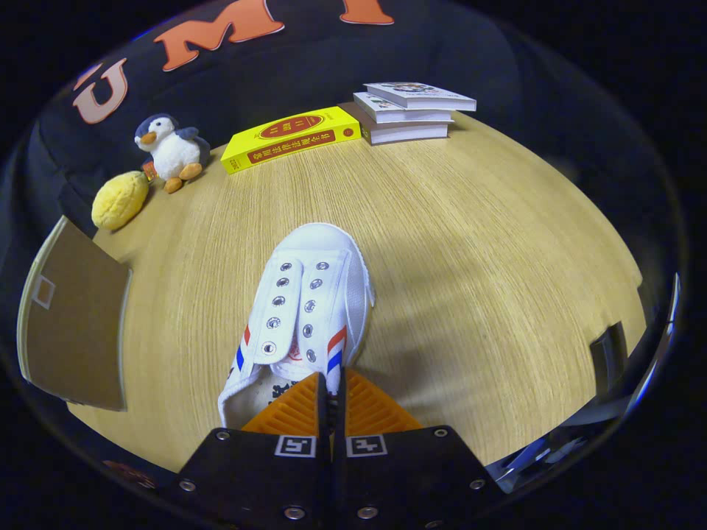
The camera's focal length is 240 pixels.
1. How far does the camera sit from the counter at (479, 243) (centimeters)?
Depth: 21.4 cm.
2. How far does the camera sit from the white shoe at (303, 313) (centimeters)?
Depth: 15.0 cm.
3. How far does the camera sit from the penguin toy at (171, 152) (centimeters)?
Depth: 33.9 cm.
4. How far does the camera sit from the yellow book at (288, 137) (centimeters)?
Depth: 34.9 cm.
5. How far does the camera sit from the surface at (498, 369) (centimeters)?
Depth: 14.3 cm.
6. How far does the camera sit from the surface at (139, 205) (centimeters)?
Depth: 37.8 cm.
